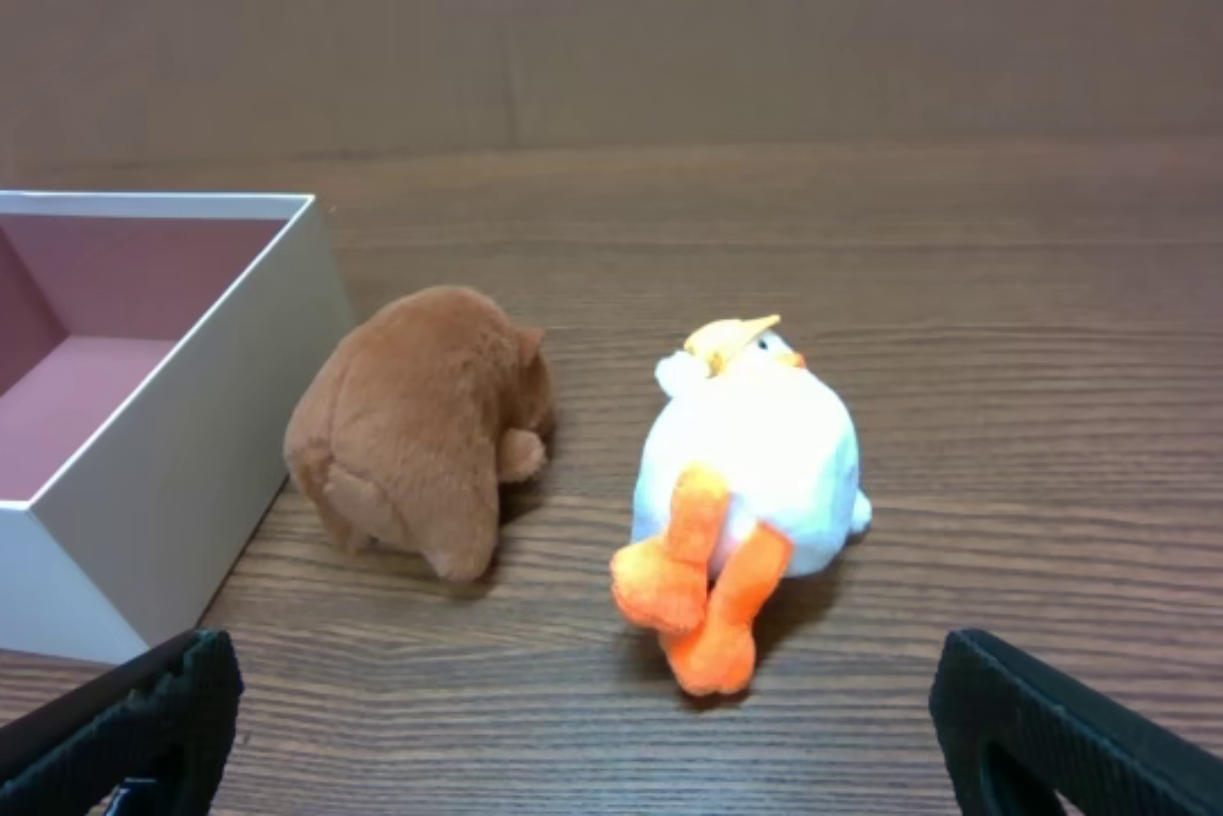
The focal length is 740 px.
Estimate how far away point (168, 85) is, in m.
0.59
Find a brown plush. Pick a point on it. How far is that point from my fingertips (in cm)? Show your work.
Where the fingertips would meet: at (573, 675), depth ≈ 9.5 cm
Brown plush: at (424, 436), depth ≈ 25.2 cm
Forward = object depth − fingertip depth = 25.2 − 9.5 = 15.7 cm
Right of the fingertips ≈ -5.1 cm
Down from the fingertips ≈ -2.4 cm
Distance = √(forward² + right² + down²) = √(15.7² + (-5.1)² + (-2.4)²) = 16.7 cm
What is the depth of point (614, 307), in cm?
42.2
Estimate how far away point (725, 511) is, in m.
0.23
